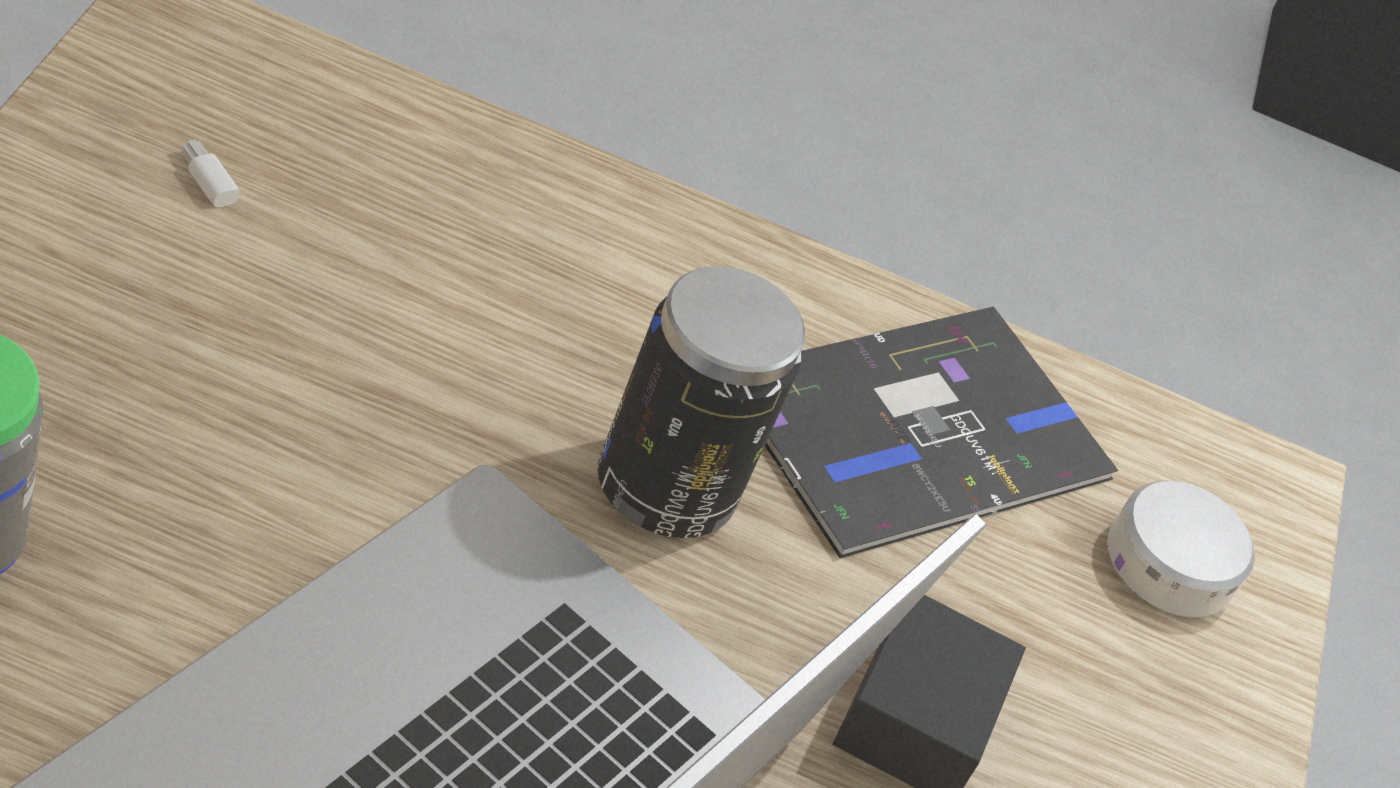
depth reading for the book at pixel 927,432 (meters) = 1.47
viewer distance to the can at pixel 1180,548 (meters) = 1.43
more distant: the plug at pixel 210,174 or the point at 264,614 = plug at pixel 210,174
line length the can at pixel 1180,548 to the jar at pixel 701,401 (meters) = 0.33
